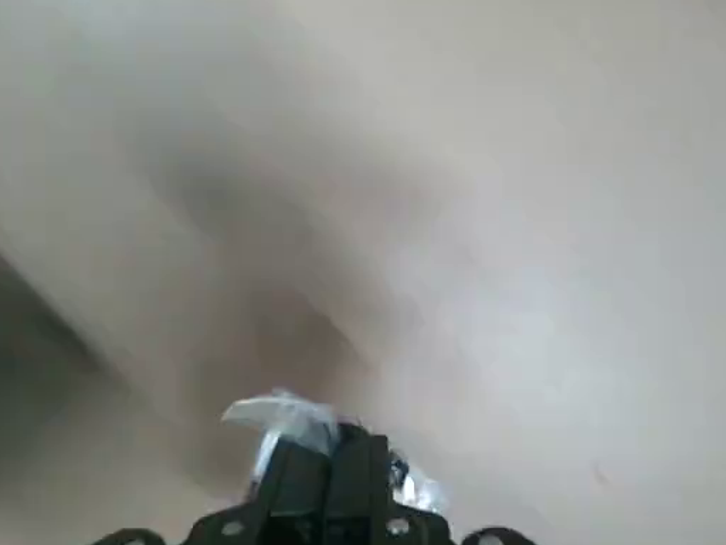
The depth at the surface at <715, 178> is 24.3 cm.
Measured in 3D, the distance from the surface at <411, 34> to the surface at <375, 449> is 18.1 cm.
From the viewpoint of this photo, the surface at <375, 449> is 13.6 cm away.
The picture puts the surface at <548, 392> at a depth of 25.3 cm.
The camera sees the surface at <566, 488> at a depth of 25.6 cm.
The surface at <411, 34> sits 24.0 cm from the camera.
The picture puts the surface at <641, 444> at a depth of 25.4 cm.
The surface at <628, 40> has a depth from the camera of 23.9 cm.
